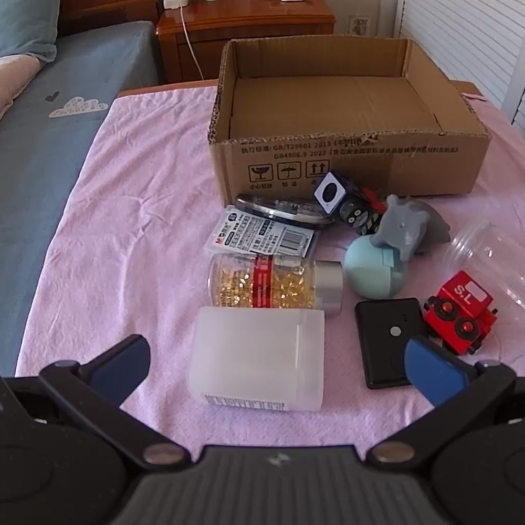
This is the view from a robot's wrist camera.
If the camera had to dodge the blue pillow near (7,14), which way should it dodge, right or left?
right
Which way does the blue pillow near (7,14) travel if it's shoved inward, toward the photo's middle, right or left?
right
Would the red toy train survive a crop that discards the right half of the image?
no
